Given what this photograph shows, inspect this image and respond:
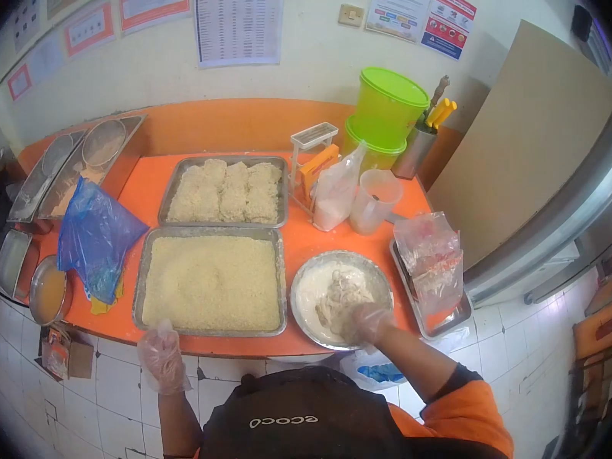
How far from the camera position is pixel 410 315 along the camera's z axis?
1.863ft

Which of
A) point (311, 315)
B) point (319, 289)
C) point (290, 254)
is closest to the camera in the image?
point (311, 315)

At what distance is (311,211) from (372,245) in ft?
0.67

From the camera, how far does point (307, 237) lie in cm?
66.2

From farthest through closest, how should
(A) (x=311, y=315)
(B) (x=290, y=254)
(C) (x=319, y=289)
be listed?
(B) (x=290, y=254) → (C) (x=319, y=289) → (A) (x=311, y=315)

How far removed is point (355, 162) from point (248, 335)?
18.17 inches

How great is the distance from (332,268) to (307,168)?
0.842ft

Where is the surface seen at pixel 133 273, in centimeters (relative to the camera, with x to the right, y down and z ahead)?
(-47.8, 12.4, 51.8)

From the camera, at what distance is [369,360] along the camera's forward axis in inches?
25.88

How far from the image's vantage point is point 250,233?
61.0 centimetres

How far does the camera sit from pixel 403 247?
542mm

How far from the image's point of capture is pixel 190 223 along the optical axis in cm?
58.3

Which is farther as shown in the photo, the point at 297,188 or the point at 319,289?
the point at 297,188

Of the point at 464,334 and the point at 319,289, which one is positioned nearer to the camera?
the point at 319,289

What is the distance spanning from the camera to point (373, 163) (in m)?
0.69

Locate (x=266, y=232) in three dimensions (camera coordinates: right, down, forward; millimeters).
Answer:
(-104, 7, 616)

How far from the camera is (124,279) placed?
49.5cm

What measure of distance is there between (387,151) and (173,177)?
677mm

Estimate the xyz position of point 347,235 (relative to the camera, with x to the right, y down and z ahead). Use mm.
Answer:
(122, 16, 681)

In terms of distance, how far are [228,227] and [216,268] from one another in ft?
0.39

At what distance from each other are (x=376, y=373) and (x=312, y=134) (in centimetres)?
102.4

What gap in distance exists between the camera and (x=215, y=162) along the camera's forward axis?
2.373ft

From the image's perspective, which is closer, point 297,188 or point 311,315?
point 311,315
